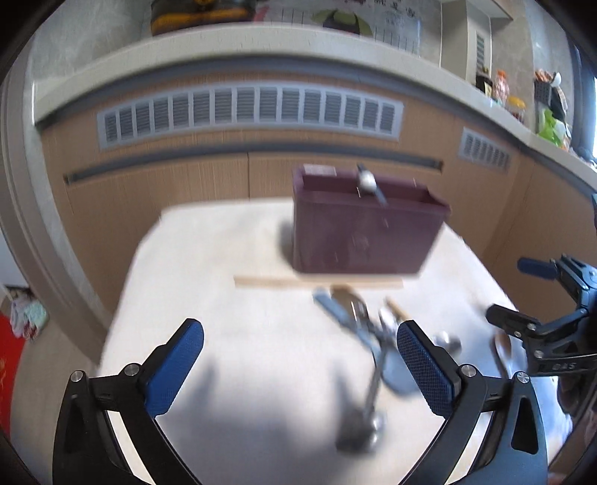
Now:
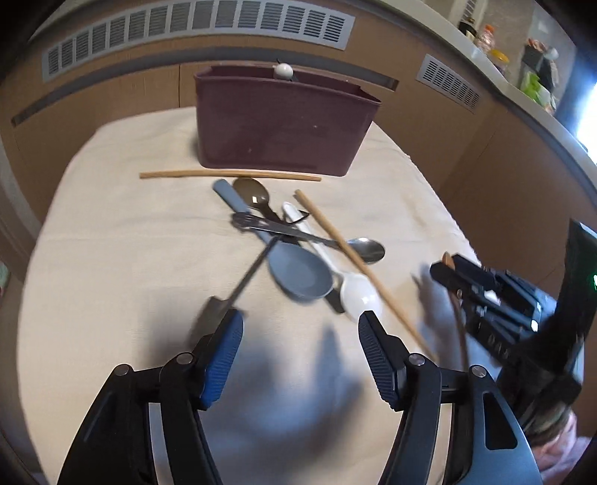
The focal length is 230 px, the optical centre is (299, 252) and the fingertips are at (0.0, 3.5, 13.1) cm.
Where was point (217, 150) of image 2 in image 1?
[314, 262]
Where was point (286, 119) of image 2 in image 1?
[370, 230]
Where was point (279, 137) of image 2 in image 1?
[363, 246]
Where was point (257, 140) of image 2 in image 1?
[344, 250]
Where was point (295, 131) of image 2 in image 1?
[377, 240]
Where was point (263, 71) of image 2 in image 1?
[348, 183]
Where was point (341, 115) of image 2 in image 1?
[418, 223]
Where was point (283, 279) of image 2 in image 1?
[391, 380]
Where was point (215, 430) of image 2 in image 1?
out of view
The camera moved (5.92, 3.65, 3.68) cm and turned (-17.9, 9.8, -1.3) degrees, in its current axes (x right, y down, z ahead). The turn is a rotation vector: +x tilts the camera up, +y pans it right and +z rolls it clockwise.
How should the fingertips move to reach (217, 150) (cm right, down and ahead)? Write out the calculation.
In image 1: (314, 262)
Lens distortion: too large to triangulate
Depth: about 21.1 cm
Right of the camera: about -8.4 cm
Down from the camera: about -10.5 cm
Offset = (right, down, depth) - fingertips = (-8.4, -10.5, 21.1) - (0.0, 3.5, 13.1) = (-8.4, -14.0, 8.0) cm
If I closed now, would that point be between the fingertips? no
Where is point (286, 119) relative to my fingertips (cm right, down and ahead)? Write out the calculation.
In image 1: (370, 230)
Lens distortion: too large to triangulate
Depth: about 19.3 cm
Right of the camera: about -1.2 cm
Down from the camera: about -12.7 cm
Offset = (right, down, depth) - fingertips = (-1.2, -12.7, 19.3) - (0.0, 3.5, 13.1) = (-1.2, -16.2, 6.2) cm
If I closed now, would that point be between the fingertips? no
